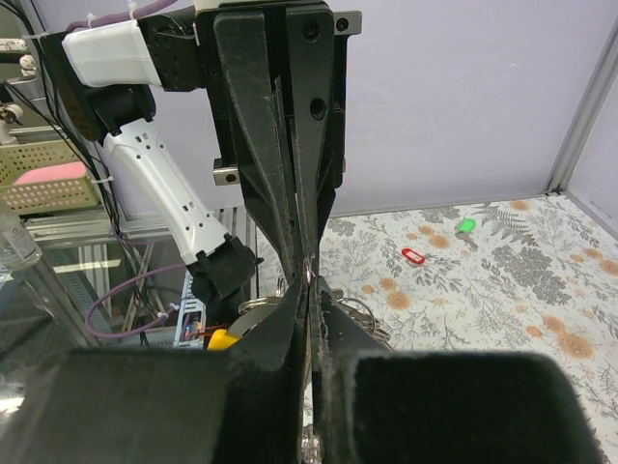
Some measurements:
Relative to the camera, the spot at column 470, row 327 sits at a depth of 58.9 cm.
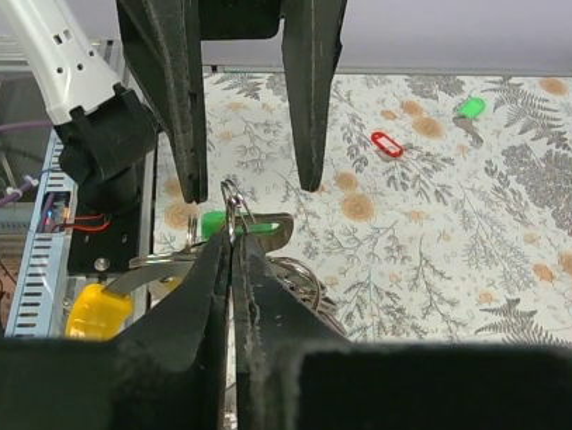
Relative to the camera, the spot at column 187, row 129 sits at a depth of 15.2 cm.
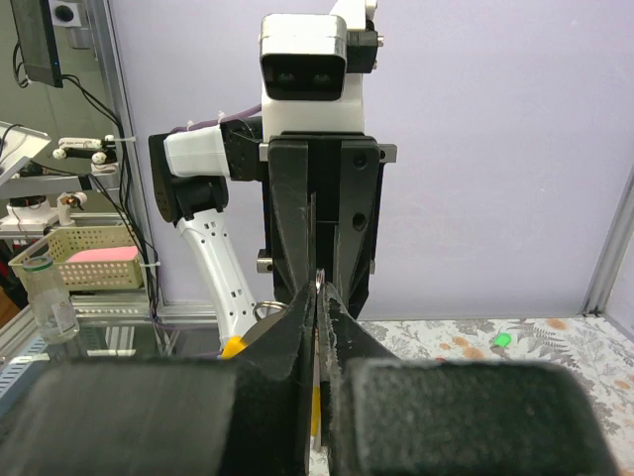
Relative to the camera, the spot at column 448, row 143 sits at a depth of 75.6 cm.
